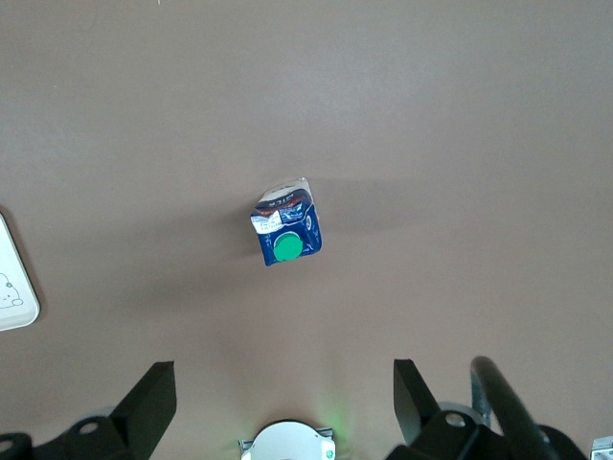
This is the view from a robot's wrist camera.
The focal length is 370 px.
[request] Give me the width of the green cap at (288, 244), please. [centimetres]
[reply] 4
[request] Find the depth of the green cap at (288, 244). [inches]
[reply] 17
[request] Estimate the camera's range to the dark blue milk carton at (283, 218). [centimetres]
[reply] 42
